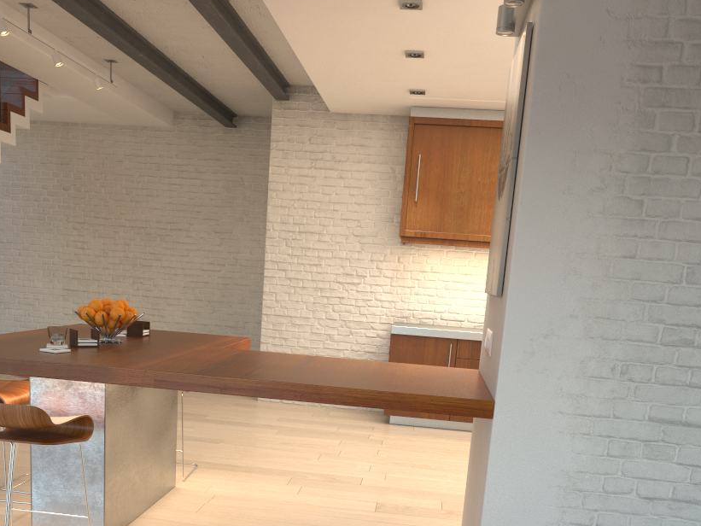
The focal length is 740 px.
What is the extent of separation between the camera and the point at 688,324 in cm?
278

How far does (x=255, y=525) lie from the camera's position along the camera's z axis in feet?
12.4

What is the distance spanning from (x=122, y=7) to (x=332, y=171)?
8.11 feet

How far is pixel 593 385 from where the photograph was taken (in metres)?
2.81

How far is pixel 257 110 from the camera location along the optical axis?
8.82 m

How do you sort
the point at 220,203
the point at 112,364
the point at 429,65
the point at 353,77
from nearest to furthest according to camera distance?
the point at 112,364, the point at 429,65, the point at 353,77, the point at 220,203

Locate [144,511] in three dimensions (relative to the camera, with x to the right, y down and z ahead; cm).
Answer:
(-113, 133, 386)

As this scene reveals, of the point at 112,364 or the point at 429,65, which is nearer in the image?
the point at 112,364

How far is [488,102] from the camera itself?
6.63 metres

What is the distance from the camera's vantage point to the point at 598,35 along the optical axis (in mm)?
2839

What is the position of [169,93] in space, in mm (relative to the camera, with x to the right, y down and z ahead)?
(-1886, -1714, 8257)

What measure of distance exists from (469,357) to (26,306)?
229 inches

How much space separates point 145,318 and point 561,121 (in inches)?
286

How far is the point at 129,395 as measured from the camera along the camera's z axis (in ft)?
11.9

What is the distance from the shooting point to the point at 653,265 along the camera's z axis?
9.18ft

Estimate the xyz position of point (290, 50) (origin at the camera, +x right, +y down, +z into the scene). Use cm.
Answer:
(-48, -163, 639)

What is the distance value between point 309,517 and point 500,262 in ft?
6.19

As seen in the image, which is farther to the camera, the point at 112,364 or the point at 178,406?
the point at 178,406

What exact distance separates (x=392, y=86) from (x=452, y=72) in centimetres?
68

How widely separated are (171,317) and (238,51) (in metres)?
4.14

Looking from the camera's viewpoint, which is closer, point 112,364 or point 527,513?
point 527,513

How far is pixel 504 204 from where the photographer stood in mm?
3131

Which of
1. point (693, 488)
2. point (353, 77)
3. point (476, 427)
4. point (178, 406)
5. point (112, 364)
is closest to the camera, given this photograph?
point (693, 488)
